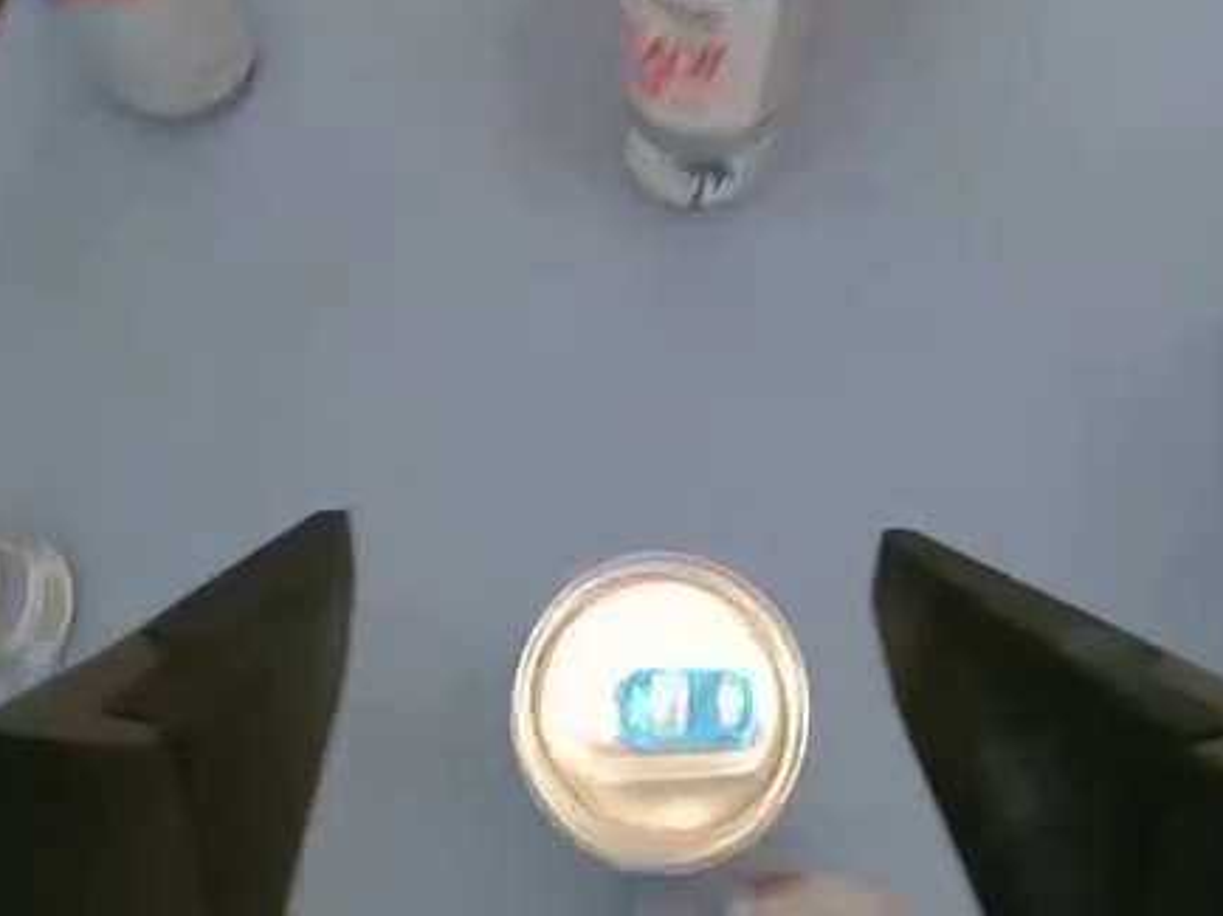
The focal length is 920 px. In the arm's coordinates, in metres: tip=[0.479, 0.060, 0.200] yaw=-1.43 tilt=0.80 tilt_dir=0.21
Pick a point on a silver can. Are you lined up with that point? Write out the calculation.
Silver can: at (657, 694)
Going straight down, the gripper lands at: (625, 660)
Error right in the image ≈ 0.005 m
Error up in the image ≈ -0.007 m
Image right, in the arm's axes = (cos(yaw), sin(yaw)) = (cos(-1.43), sin(-1.43)) = (0.140, -0.990)
Image up, in the arm's axes = (-sin(yaw), cos(yaw)) = (0.990, 0.140)
Move = error right × image right + error up × image up = 0.005 × (0.140, -0.990) + (-0.007) × (0.990, 0.140) = (-0.006, -0.006) m
Target = tip + move = (0.479, 0.060) + (-0.006, -0.006) = (0.473, 0.054) m
Length of the move = √((-0.006)² + (-0.006)²) = 0.008 m
Lined up (within 0.02 m)? 0.008 < 0.02, so yes
